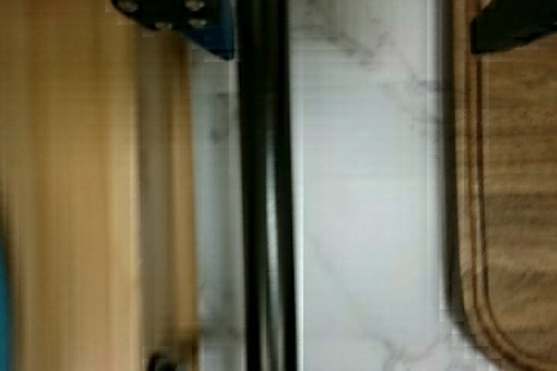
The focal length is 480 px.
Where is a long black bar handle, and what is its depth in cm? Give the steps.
Pixel: (268, 266)
Endpoints: (243, 186), (291, 184)
Size in the image = sqrt((291 - 243)^2 + (186 - 184)^2) = 48 px
Actual size ≈ 1.9 cm
Distance from the camera = focal length * actual size / size in the image = 480 * 1.9 / 48 = 19.0 cm
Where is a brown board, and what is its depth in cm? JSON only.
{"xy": [514, 85], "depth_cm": 25.6}
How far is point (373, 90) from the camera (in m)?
0.270
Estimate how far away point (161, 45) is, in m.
0.219
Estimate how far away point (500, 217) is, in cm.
25.7
